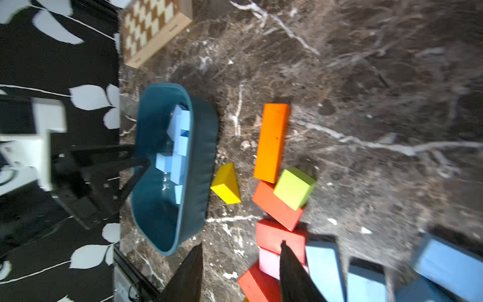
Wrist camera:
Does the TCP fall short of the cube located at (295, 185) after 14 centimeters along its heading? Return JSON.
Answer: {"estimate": false}
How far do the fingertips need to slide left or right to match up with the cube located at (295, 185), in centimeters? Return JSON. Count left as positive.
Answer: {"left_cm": -5.7}
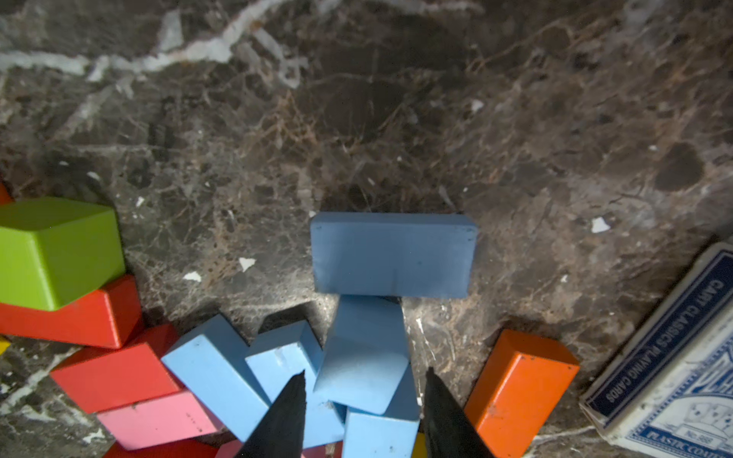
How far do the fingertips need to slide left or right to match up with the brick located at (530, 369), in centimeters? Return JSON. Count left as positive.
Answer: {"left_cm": -7.1}
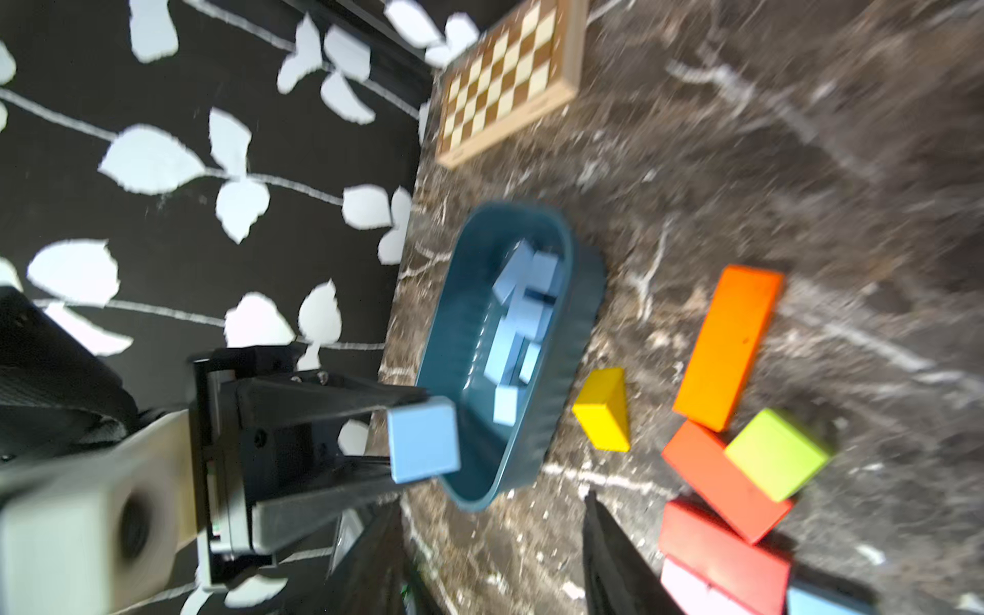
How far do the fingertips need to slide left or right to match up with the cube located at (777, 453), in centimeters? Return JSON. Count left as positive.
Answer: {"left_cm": -14.1}
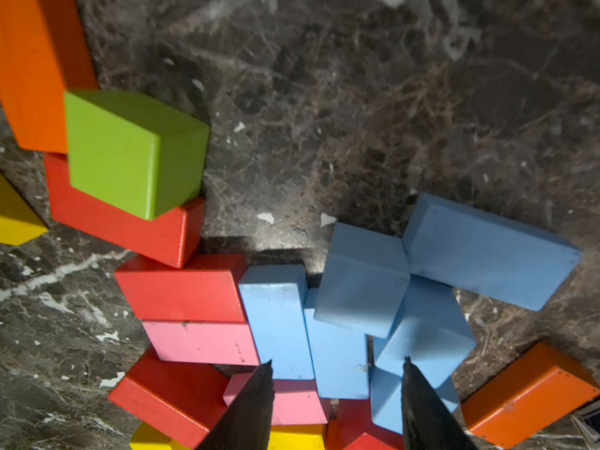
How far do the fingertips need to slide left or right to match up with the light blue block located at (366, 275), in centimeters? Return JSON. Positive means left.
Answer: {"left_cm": -1.1}
